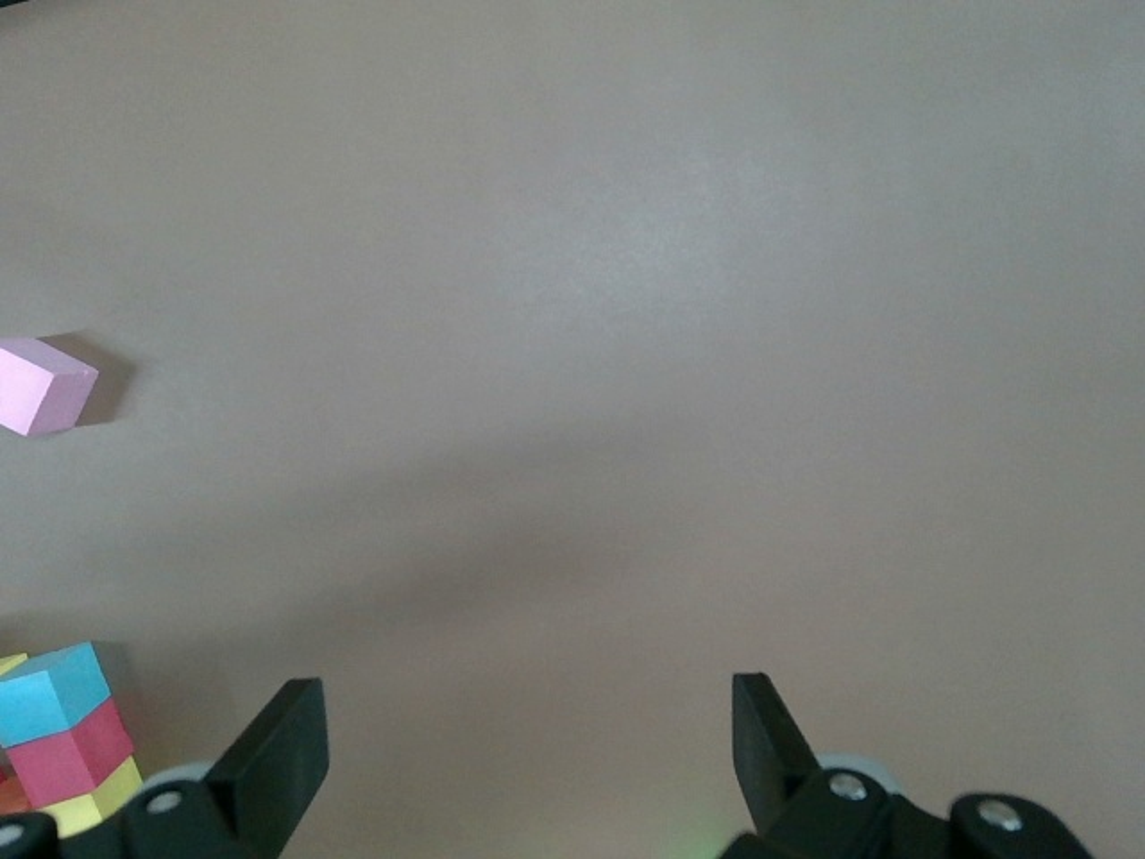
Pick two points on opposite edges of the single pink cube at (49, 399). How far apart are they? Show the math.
Physical size ~ 7.8 cm
Opposite edges: (49, 344), (49, 432)
Apparent size = 432 - 344 = 88 px
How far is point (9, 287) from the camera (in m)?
0.613
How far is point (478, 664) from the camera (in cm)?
66.9
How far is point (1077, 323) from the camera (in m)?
0.635
